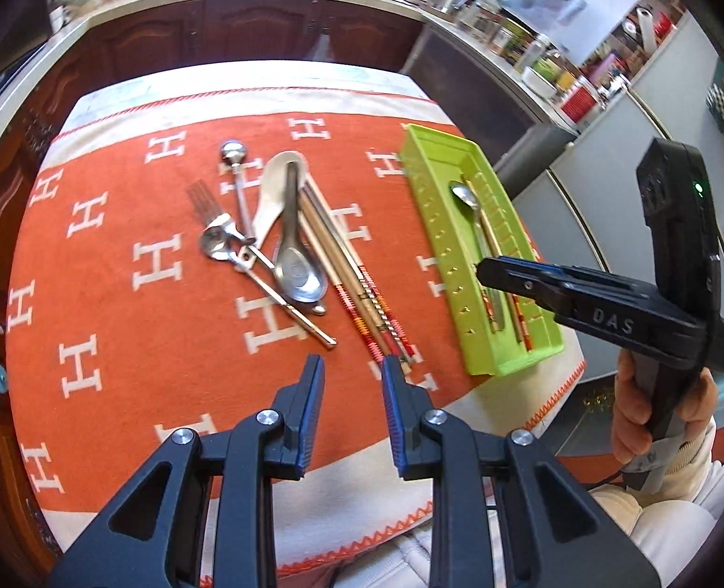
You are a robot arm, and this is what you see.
Say which is more distant from the camera: the point at (460, 125) or the point at (383, 98). The point at (460, 125)
Work out how far the point at (398, 132) is from the camera's viewpoint. Roughly is fine. About 41 cm
Depth to the point at (459, 367), please. Roughly is fine. About 28 cm
Please tell me whether the point at (552, 205) or the point at (126, 297) is farther from the camera. The point at (552, 205)
